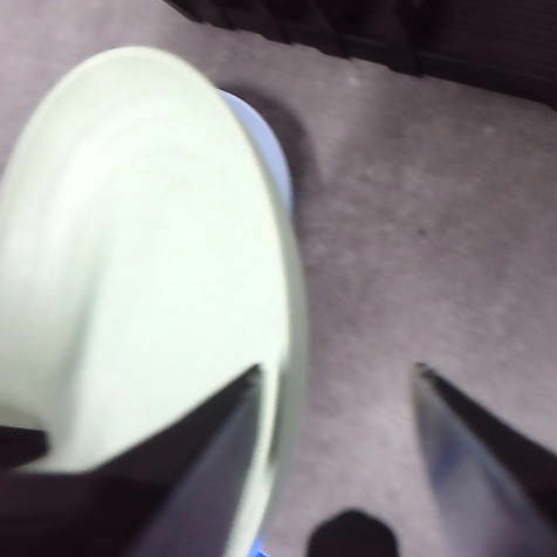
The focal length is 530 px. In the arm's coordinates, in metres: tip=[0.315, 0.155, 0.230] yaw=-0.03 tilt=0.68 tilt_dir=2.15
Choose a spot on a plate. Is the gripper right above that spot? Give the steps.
Plate: at (138, 253)
Spot straight below the gripper: (488, 371)
Offset right in the image: about -0.115 m
Offset up in the image: about 0.049 m
Image right, in the arm's axes = (cos(yaw), sin(yaw)) = (cos(-0.03), sin(-0.03)) = (1.000, -0.030)
Image up, in the arm's axes = (-sin(yaw), cos(yaw)) = (0.030, 1.000)
Move = offset right * image right + offset up * image up = -0.115 * (1.000, -0.030) + 0.049 * (0.030, 1.000) = (-0.114, 0.052) m
New position = tip + move = (0.315, 0.155) + (-0.114, 0.052) = (0.201, 0.207) m
Distance to move = sqrt((-0.114)^2 + 0.052^2) = 0.125 m
Lined up (within 0.02 m)? 0.125 >= 0.02, so no
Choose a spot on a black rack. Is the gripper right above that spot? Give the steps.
Black rack: at (488, 43)
Spot straight below the gripper: (488, 371)
Offset right in the image: about 0.011 m
Offset up in the image: about 0.204 m
Image right, in the arm's axes = (cos(yaw), sin(yaw)) = (cos(-0.03), sin(-0.03)) = (1.000, -0.030)
Image up, in the arm's axes = (-sin(yaw), cos(yaw)) = (0.030, 1.000)
Move = offset right * image right + offset up * image up = 0.011 * (1.000, -0.030) + 0.204 * (0.030, 1.000) = (0.017, 0.204) m
New position = tip + move = (0.315, 0.155) + (0.017, 0.204) = (0.332, 0.359) m
Distance to move = sqrt(0.017^2 + 0.204^2) = 0.205 m
Lined up (within 0.02 m)? 0.205 >= 0.02, so no
